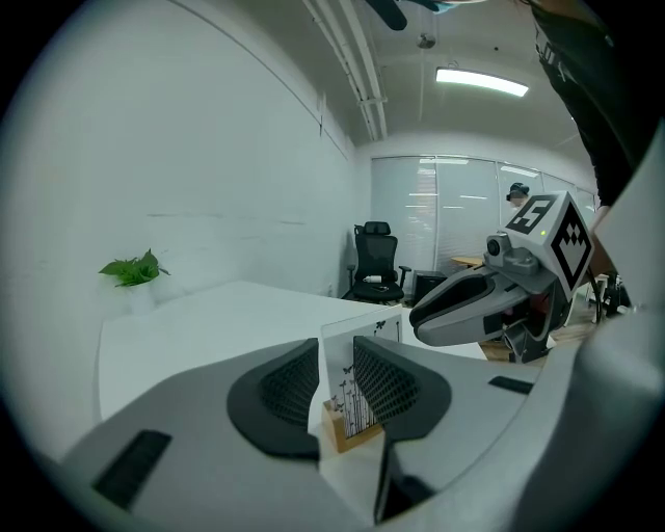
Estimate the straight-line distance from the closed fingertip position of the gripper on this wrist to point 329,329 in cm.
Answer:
1.9

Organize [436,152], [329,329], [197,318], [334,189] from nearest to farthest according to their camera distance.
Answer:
[329,329], [197,318], [334,189], [436,152]

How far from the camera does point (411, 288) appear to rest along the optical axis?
2.29 meters

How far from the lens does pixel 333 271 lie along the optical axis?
5.724 ft

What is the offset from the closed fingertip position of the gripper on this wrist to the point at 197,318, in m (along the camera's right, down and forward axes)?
(-0.383, 0.093, 0.227)

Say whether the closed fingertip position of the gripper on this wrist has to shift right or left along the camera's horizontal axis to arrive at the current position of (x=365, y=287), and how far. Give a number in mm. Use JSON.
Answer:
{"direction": "right", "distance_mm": 305}

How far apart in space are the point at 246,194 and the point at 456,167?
8.887 feet

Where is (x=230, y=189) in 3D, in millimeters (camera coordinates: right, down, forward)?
(-479, -345, 599)

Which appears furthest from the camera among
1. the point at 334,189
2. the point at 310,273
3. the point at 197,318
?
the point at 334,189

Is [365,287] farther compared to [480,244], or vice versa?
[480,244]

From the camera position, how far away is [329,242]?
1.62m

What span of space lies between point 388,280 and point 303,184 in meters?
1.35

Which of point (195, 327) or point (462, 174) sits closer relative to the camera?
point (195, 327)

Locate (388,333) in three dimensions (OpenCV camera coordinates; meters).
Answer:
(0.055, 0.070, 0.151)

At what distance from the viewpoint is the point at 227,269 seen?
0.63 m

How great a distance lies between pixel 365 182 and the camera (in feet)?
7.29

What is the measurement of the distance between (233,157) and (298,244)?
2.273 ft

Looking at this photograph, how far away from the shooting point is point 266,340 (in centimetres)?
30.7

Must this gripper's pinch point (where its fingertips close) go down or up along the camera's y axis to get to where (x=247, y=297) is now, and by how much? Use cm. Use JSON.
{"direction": "down", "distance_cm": 6.3}

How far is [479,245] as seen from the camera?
1.85 meters

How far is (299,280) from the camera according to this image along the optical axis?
1178 millimetres

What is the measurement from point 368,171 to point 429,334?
8.473 ft

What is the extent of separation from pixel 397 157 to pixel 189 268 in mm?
2702

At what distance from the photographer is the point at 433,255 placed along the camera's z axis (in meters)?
2.12

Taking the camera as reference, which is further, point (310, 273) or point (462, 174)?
point (462, 174)

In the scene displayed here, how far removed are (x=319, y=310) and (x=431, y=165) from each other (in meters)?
2.60

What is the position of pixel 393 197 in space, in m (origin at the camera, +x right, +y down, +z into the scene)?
(0.865, -1.002, 2.157)
